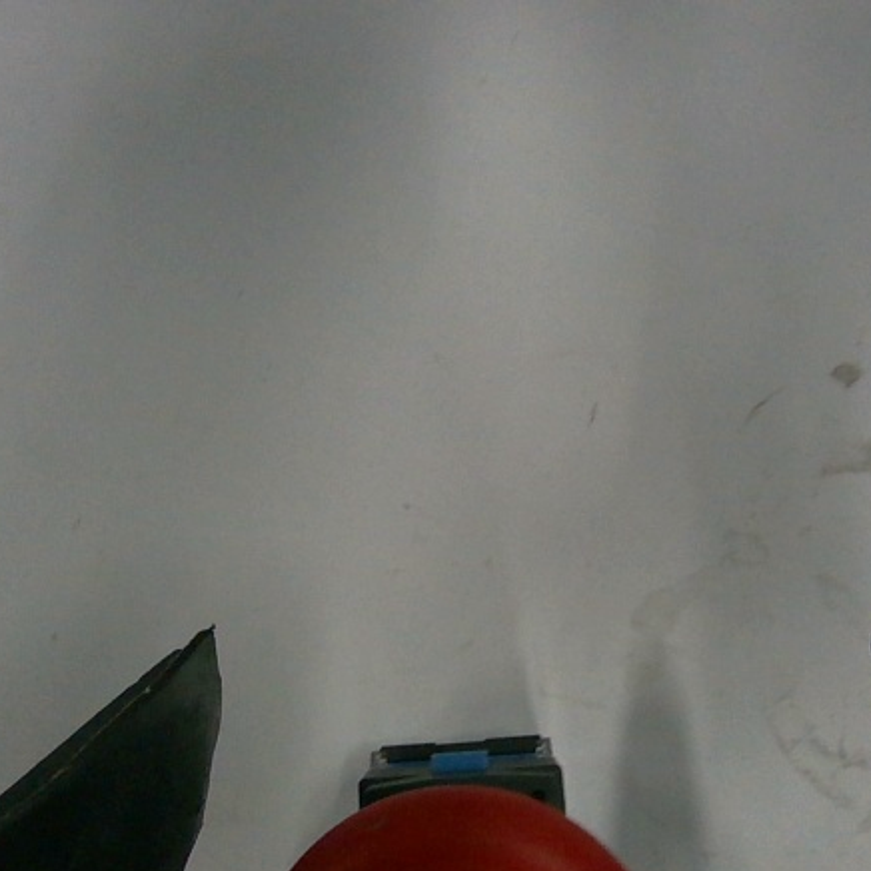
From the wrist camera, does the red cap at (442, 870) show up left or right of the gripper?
Left
